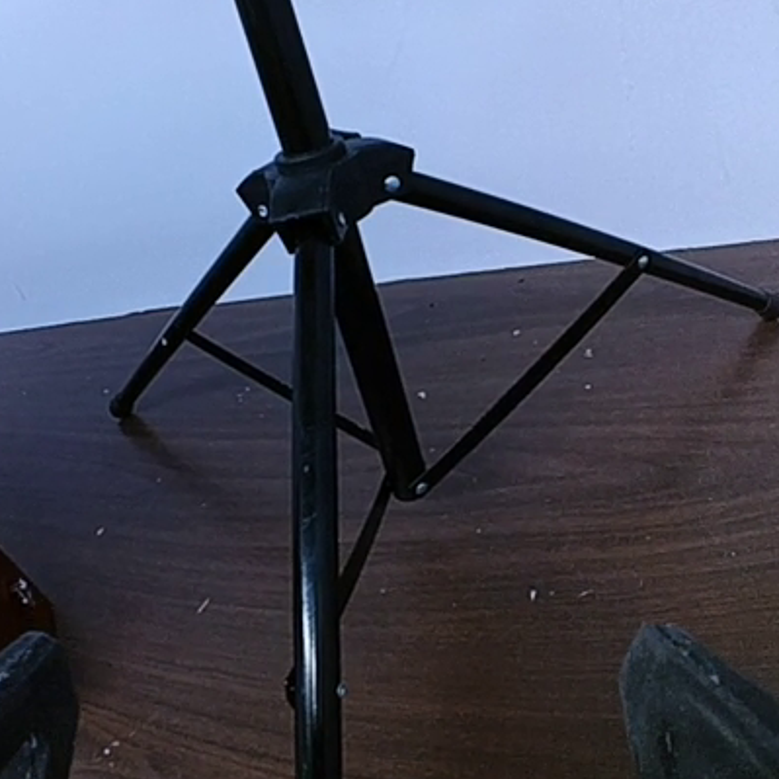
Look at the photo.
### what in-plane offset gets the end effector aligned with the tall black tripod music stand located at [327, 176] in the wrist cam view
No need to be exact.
left by 0 inches, then up by 2 inches

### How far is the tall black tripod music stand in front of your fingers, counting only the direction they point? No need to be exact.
approx. 6 inches

